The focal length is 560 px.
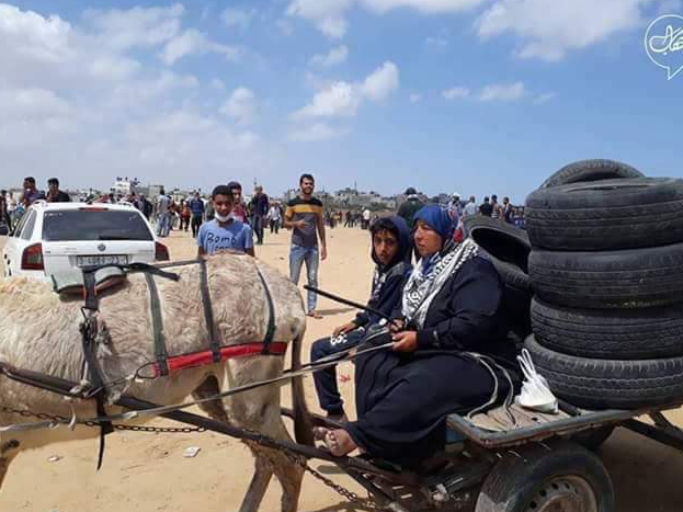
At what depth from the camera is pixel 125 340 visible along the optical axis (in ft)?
9.40

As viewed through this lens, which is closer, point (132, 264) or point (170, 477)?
point (132, 264)

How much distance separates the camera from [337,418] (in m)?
3.91

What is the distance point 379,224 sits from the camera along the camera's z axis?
165 inches

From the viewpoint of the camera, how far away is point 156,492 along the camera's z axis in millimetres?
4140

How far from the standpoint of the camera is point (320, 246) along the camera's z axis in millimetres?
10157

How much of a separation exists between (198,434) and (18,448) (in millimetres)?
2336

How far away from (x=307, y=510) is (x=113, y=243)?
505cm

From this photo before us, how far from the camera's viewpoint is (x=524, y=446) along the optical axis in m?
3.06

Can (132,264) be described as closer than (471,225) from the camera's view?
Yes

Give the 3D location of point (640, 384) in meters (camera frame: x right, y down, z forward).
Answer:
(1.56, 0.67, 2.92)

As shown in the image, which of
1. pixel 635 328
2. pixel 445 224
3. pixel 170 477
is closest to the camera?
pixel 635 328

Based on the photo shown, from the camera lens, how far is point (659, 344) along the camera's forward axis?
9.56ft

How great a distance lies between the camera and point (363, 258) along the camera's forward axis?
20.2m

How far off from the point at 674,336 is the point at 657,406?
1.44 ft

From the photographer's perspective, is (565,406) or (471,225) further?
(471,225)

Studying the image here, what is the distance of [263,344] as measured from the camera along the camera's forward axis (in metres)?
3.21

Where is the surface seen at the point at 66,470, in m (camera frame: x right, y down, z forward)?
(-2.14, 1.67, 4.39)

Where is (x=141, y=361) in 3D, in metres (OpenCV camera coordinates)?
(-1.02, 0.54, 2.88)

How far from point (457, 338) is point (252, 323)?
117cm

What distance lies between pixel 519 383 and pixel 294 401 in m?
1.41

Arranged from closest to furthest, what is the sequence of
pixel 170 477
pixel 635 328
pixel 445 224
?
pixel 635 328, pixel 445 224, pixel 170 477

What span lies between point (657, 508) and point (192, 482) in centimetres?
340
